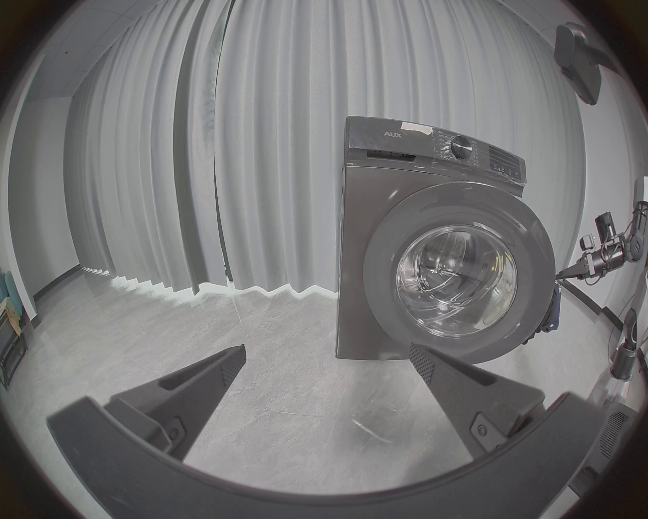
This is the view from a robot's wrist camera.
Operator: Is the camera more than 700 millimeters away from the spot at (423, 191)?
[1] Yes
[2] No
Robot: [2] No
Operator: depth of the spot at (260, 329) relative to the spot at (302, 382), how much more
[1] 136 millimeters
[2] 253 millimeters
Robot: [2] 253 millimeters
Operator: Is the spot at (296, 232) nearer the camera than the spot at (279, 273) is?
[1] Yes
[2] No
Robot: [1] Yes
